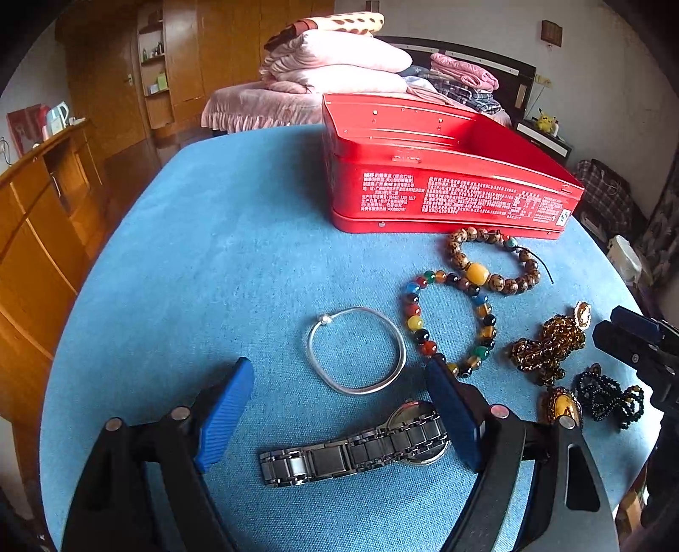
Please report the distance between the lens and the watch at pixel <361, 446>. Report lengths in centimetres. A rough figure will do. 9 centimetres
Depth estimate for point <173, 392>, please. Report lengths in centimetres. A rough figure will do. 11 centimetres
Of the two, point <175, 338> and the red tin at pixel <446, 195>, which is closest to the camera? Point <175, 338>
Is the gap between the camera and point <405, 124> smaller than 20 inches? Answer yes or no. Yes
